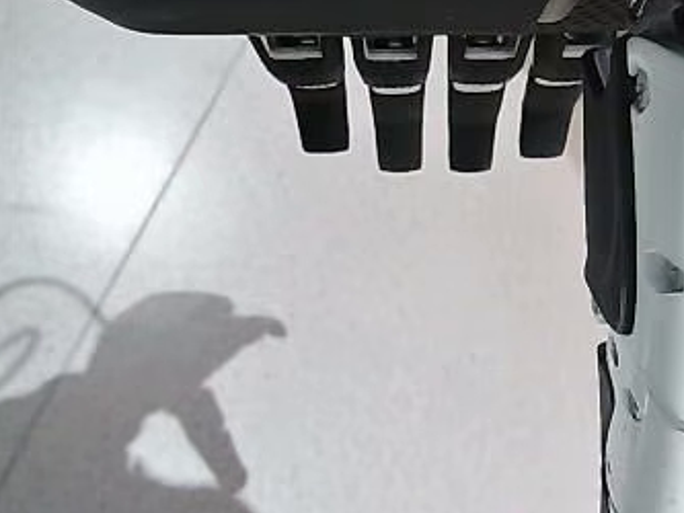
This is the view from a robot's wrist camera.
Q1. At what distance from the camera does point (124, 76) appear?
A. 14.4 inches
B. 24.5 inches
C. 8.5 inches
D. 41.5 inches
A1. B

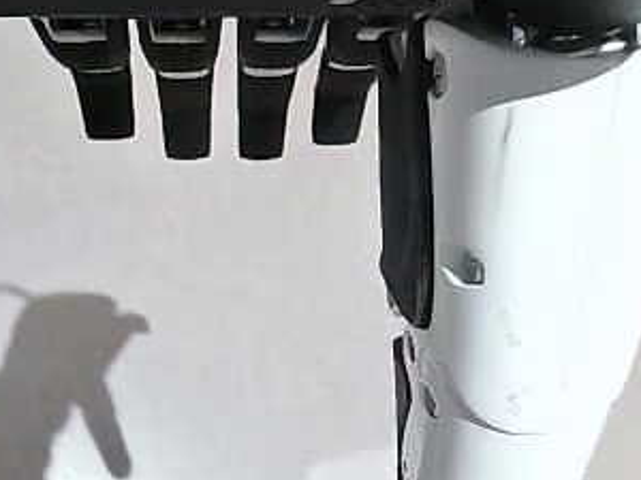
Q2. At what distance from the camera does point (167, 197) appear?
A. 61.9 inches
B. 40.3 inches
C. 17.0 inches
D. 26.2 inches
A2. D

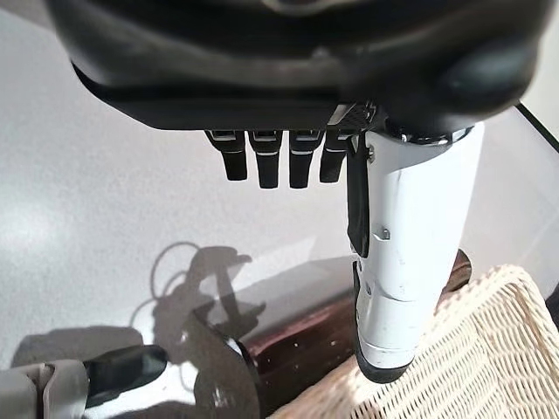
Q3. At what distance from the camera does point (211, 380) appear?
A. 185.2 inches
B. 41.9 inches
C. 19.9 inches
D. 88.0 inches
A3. C

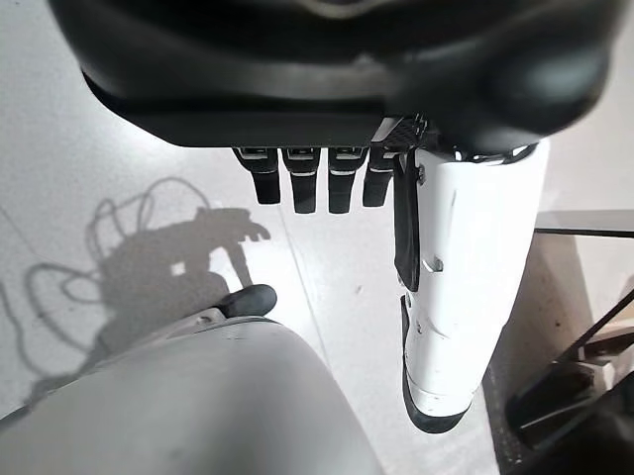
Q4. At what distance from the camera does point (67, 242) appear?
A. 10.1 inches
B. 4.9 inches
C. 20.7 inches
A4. C

